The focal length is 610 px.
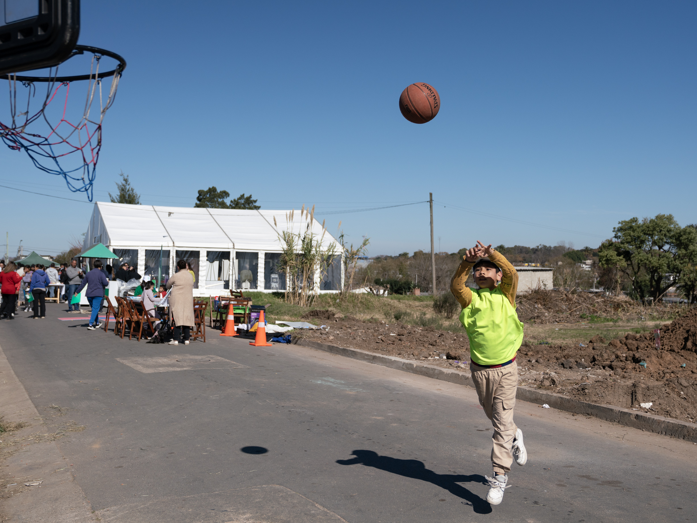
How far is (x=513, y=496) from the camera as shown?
4.66 m

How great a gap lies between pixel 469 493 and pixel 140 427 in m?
3.67

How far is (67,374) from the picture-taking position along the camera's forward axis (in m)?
9.79

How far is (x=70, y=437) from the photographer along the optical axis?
6250 mm

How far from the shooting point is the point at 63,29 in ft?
7.02

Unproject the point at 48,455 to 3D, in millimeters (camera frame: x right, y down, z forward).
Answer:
(-2797, 1808, 5684)

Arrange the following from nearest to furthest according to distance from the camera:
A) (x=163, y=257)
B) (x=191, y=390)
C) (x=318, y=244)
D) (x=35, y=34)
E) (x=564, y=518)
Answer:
(x=35, y=34)
(x=564, y=518)
(x=191, y=390)
(x=318, y=244)
(x=163, y=257)

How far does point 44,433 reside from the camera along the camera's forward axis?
6.46 m

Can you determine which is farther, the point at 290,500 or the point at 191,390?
the point at 191,390

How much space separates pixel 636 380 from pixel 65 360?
9.60 meters

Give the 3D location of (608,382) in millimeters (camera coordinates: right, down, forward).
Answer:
(3485, 1627, 8326)

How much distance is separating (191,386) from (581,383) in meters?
5.56

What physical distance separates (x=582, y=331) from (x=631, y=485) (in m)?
14.1

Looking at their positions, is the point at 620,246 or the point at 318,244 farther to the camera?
the point at 620,246

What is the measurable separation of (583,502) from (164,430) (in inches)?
162

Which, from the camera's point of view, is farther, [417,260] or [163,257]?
[417,260]

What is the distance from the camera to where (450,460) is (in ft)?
18.2

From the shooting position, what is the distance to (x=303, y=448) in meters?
5.79

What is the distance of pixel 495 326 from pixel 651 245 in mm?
33475

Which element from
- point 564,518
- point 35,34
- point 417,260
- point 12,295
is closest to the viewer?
point 35,34

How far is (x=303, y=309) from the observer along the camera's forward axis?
22.3 metres

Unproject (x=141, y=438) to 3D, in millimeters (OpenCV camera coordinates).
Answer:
(-2082, 1783, 6149)

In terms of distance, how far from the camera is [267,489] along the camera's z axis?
469 centimetres
